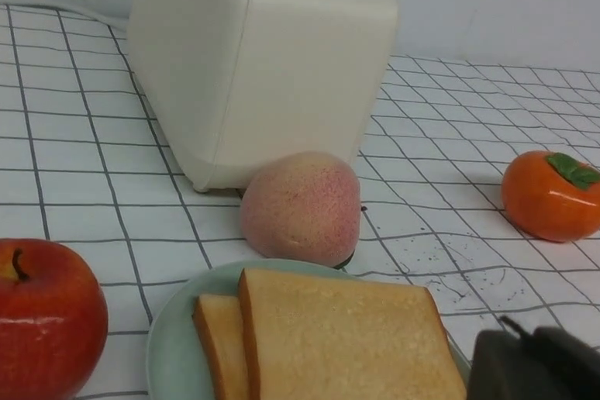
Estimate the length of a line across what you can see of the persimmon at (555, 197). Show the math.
Physical size ≈ 7.2 cm
Opposite edges: (537, 236), (574, 159)
Apparent size = √((574 − 537)² + (236 − 159)²) = 85 px
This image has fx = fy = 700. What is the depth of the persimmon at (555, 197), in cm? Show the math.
Distance = focal length × physical size / apparent size = 700 × 7.2 / 85 = 59.3 cm
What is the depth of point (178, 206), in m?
0.487
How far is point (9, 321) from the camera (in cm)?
27.6
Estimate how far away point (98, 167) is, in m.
0.500
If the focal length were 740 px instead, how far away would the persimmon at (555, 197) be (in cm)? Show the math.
Distance = focal length × physical size / apparent size = 740 × 7.2 / 85 = 62.7 cm
